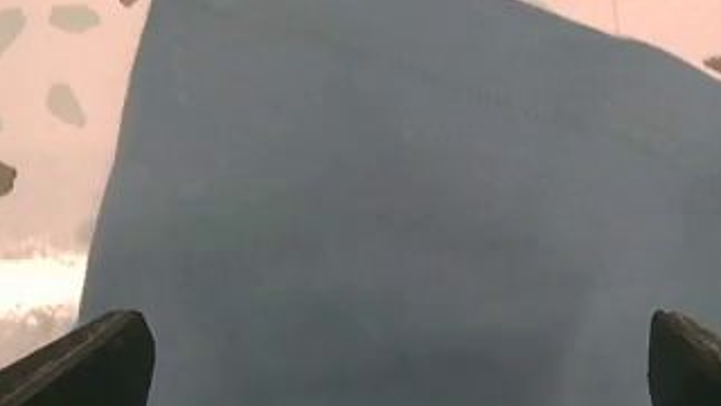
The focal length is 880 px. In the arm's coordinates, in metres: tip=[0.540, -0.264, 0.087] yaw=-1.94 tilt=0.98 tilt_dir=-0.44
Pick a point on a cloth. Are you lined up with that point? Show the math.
Cloth: pixel (408, 210)
Spot straight below the gripper: (378, 321)
Error right in the picture ~ 0.008 m
Error up in the picture ~ 0.028 m
Picture right, in the arm's axes = (cos(yaw), sin(yaw)) = (cos(-1.94), sin(-1.94)) = (-0.361, -0.933)
Picture up, in the arm's axes = (-sin(yaw), cos(yaw)) = (0.933, -0.361)
Move = error right * picture right + error up * picture up = 0.008 * (-0.361, -0.933) + 0.028 * (0.933, -0.361) = (0.023, -0.018) m
New position = tip + move = (0.540, -0.264) + (0.023, -0.018) = (0.563, -0.282) m
Distance to move = sqrt(0.023**2 + (-0.018)**2) = 0.029 m
Lined up (within 0.02 m)? 0.029 >= 0.02, so no
